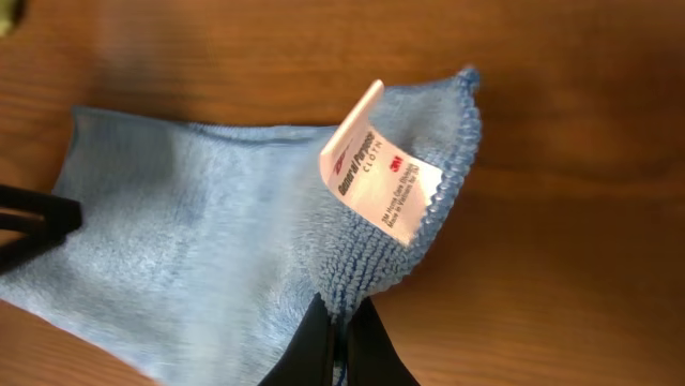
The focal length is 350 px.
What's the distance between point 326,130 and point 168,181? Give it in m. Round it.
0.11 m
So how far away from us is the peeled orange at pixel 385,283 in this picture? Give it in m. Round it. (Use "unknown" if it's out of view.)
unknown
At what distance from the camera does the cloth at pixel 214,247 appear? Give it in m. Round it. (Use "unknown" if it's out of view.)
0.21 m
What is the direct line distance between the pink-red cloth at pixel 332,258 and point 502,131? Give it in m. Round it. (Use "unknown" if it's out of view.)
unknown
If I'm looking through this camera, how far away is point 268,362? Give it in m. Round it.
0.18 m
